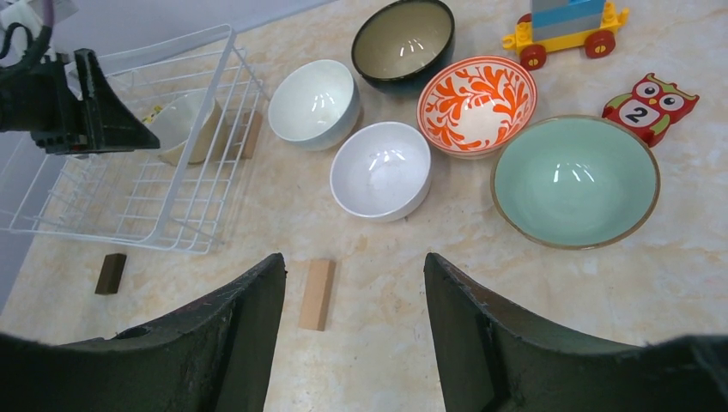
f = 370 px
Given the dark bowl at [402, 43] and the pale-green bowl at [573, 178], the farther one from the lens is the dark bowl.
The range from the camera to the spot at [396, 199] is 0.418 metres.
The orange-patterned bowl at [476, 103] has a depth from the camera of 0.407 metres.
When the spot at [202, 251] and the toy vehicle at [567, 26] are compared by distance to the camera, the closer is the toy vehicle at [567, 26].
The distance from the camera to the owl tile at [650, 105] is 0.337 metres.
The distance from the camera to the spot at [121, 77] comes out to 0.801 metres.
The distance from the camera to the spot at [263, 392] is 0.116 metres.
